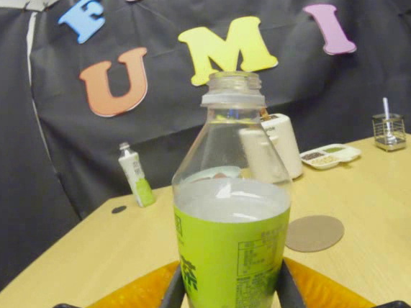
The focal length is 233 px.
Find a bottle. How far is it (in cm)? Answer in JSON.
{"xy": [230, 223], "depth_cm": 9.4}
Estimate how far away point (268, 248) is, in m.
0.101
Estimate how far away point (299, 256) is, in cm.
27.9
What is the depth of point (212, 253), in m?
0.097
